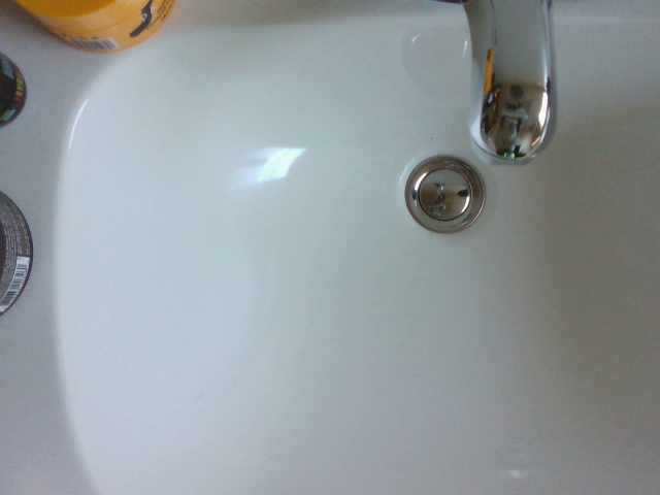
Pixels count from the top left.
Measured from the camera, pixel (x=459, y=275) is 375 mm away.
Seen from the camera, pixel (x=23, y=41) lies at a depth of 355 mm.
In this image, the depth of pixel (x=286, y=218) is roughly 380 mm.
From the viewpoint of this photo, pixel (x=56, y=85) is 352 mm away.
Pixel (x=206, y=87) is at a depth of 362 mm.
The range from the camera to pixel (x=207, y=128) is 367 mm.
